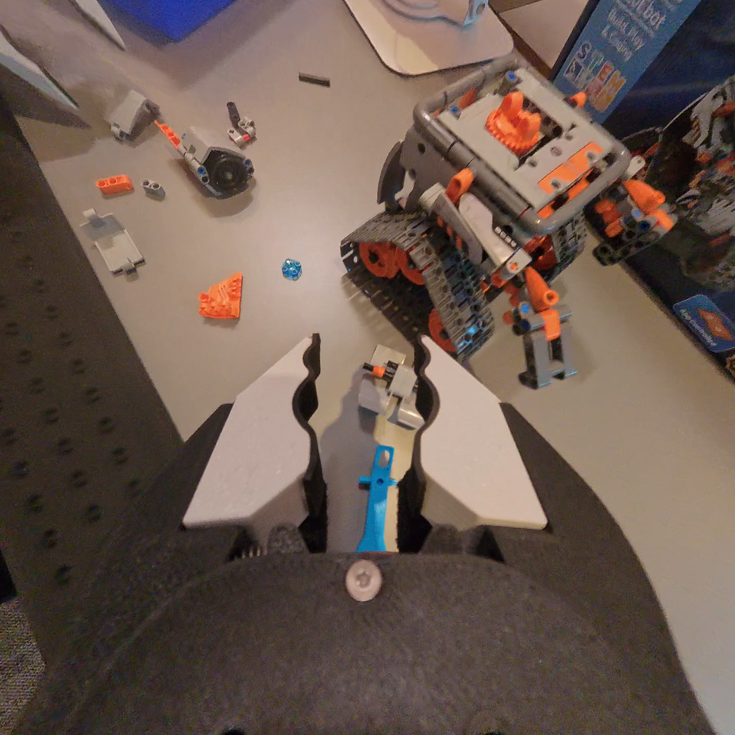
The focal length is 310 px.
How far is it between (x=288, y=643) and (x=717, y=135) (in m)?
0.347

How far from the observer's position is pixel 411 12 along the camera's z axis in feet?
1.134

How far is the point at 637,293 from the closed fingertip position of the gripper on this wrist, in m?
0.289

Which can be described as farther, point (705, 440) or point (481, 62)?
point (481, 62)

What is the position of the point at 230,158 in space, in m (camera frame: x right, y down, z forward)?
(-0.106, -0.161, 0.238)

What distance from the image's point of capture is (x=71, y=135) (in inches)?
10.29

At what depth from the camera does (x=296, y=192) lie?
10.77 inches

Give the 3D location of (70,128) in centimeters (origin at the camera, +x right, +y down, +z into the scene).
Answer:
(-25.4, -20.4, 26.3)

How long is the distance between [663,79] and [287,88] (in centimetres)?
30.7

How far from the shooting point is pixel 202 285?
0.787 feet

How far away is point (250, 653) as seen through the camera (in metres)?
0.042

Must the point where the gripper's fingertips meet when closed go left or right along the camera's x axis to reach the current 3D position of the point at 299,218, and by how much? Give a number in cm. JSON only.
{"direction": "left", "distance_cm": 5.9}

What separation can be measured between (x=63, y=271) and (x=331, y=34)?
1.182 feet

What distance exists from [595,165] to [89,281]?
1.077 ft

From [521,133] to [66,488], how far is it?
31.5 cm

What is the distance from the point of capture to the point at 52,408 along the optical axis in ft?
0.609

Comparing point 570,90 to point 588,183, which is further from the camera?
point 570,90

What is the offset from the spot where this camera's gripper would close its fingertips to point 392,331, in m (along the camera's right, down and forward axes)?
(0.020, -0.014, 0.096)

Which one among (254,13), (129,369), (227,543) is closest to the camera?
(227,543)

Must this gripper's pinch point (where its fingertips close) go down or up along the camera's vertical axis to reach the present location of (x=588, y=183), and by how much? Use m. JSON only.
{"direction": "up", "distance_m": 0.084}

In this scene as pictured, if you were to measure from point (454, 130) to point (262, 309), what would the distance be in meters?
0.169

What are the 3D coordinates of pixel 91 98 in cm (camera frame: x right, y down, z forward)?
(-24.5, -23.9, 27.4)

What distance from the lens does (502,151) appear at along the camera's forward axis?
0.507 ft

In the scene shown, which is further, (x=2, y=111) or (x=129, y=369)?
(x=2, y=111)

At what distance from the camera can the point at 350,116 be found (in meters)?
0.305

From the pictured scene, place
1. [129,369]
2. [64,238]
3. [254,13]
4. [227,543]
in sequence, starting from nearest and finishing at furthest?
[227,543]
[129,369]
[64,238]
[254,13]

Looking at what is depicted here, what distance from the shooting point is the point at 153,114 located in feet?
0.906
